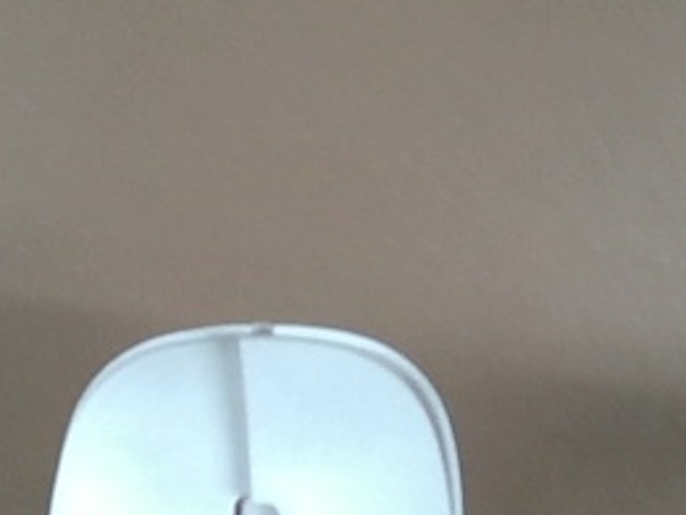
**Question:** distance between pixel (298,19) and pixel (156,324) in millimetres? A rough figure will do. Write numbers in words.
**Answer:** eighty-one millimetres

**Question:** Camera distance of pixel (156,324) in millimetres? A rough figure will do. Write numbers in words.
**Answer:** two hundred forty-nine millimetres

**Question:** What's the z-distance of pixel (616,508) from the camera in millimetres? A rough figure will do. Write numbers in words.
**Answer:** two hundred fifty-six millimetres

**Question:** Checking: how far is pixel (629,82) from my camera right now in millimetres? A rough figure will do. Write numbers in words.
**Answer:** two hundred fifty-seven millimetres

